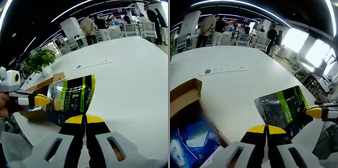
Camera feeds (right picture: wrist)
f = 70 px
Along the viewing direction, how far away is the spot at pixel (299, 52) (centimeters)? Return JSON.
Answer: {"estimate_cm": 337.5}
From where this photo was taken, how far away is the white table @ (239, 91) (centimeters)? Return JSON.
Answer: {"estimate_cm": 30.8}
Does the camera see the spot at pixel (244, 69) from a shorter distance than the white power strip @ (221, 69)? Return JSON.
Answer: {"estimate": false}
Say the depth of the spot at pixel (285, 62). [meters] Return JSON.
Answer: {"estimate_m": 3.340}
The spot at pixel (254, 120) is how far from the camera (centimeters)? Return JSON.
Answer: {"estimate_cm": 22.6}
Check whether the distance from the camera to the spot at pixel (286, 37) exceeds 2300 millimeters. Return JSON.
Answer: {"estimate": true}
